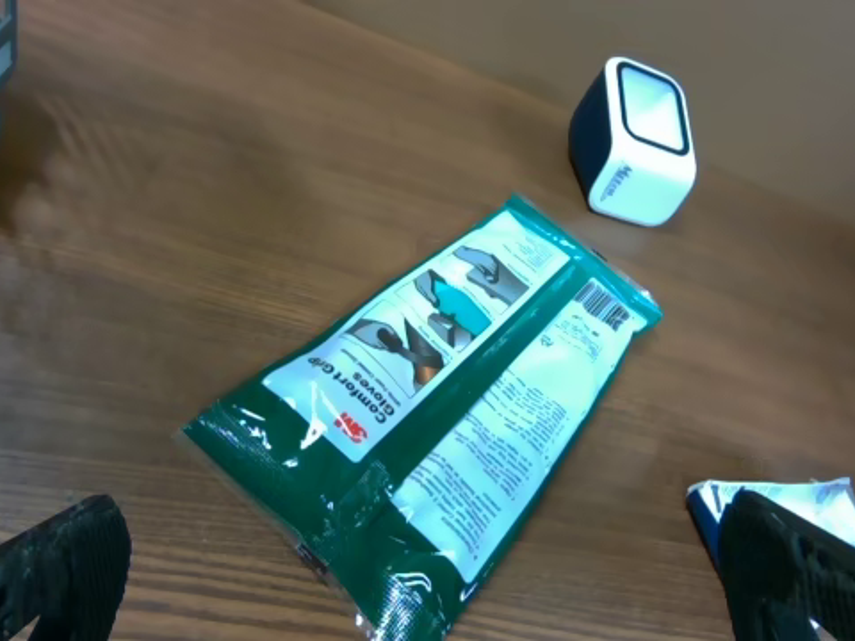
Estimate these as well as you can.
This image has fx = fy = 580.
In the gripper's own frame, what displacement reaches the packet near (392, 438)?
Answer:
15 mm left / 94 mm down / 146 mm forward
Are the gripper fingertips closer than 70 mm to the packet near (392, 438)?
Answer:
no
